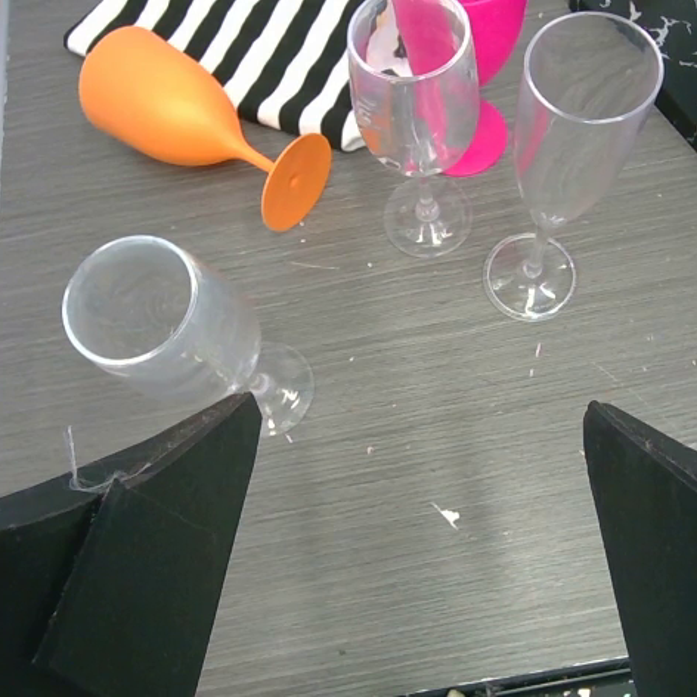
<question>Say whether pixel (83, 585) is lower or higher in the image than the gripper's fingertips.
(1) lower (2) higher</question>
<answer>1</answer>
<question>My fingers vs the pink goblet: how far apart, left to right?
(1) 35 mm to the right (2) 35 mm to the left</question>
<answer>1</answer>
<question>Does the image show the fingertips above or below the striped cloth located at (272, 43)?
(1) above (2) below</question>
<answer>2</answer>
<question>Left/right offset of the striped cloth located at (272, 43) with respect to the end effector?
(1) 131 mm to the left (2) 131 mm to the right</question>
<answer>1</answer>
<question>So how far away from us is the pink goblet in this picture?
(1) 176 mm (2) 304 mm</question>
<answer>2</answer>
